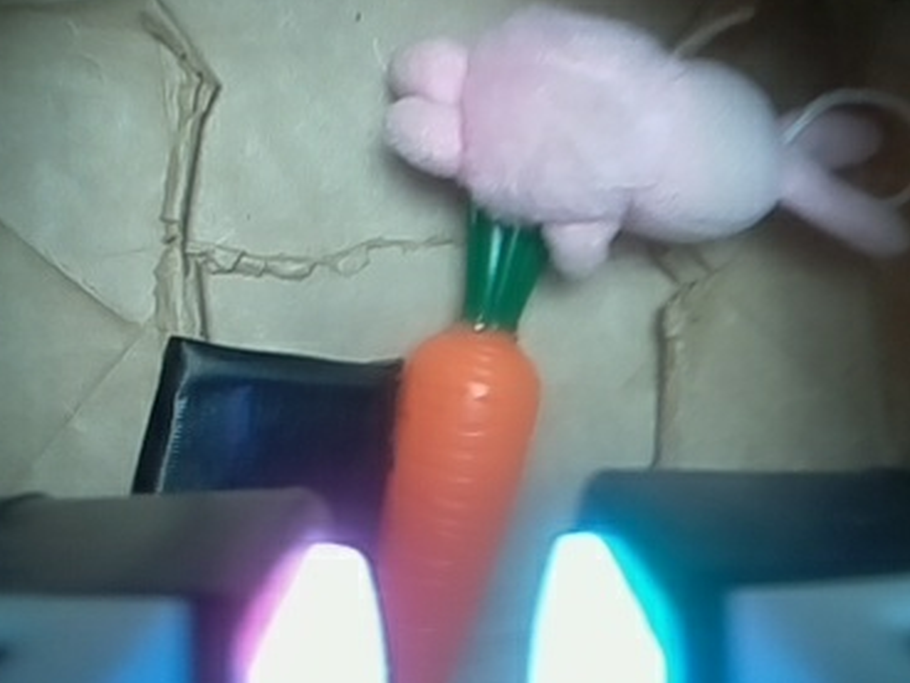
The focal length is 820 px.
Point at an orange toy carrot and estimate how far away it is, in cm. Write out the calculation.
Location: (468, 384)
Edges: (390, 484), (512, 502)
Apparent size = √((512 − 390)² + (502 − 484)²) = 123 px
Real size ≈ 2.5 cm
Depth = focal length × real size / apparent size = 820 × 2.5 / 123 = 16.7 cm
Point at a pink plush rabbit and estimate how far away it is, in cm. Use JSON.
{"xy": [572, 129], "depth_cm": 15.3}
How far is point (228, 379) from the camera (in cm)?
15.1
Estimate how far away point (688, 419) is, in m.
0.19
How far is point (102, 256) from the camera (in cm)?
17.3
